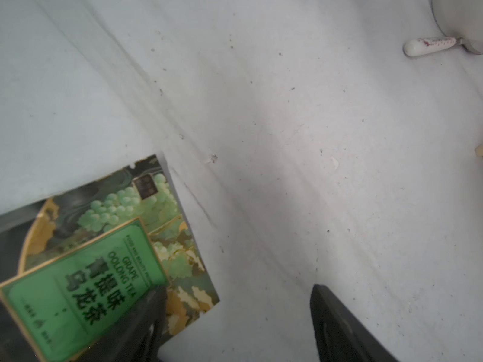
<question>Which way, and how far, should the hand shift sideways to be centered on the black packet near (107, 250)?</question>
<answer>left: 5.9 centimeters</answer>
